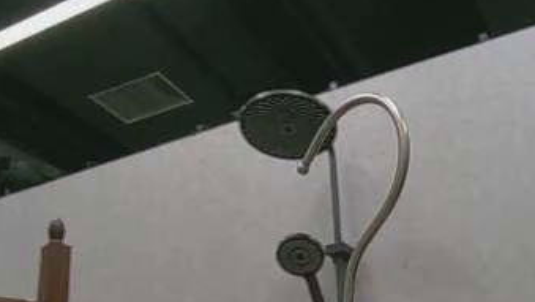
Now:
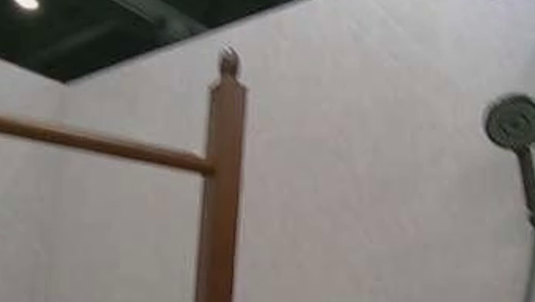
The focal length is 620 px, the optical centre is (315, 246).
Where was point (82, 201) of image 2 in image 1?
out of view
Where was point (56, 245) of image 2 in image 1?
out of view
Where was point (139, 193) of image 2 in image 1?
out of view
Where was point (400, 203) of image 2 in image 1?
out of view
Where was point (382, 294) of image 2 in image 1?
out of view
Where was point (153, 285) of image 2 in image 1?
out of view
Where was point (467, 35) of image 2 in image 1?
[268, 184]
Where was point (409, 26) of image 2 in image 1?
[222, 177]
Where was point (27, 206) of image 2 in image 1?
out of view
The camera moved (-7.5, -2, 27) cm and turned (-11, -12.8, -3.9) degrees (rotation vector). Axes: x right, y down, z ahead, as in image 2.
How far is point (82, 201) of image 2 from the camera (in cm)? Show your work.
In image 1: out of view, so can't triangulate
Estimated depth ≈ 235.5 cm
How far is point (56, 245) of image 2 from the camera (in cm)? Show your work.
In image 1: out of view, so can't triangulate
Estimated depth ≈ 241.7 cm
